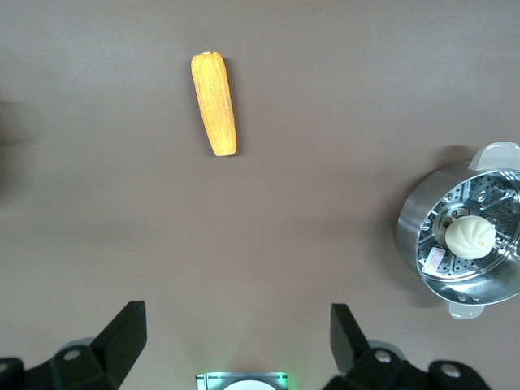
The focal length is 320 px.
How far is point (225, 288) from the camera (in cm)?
61.1
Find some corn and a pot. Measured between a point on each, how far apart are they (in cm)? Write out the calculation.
Corn: at (208, 68), depth ≈ 45.3 cm
Pot: at (481, 187), depth ≈ 55.0 cm
Offset across the image ≈ 49.5 cm
Depth offset = 55.0 - 45.3 = 9.7 cm
Total distance = √(offset across the image² + depth offset²) = √(49.5² + 9.7²) = 50.4 cm
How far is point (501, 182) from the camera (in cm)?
54.8
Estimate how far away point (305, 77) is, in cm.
49.9
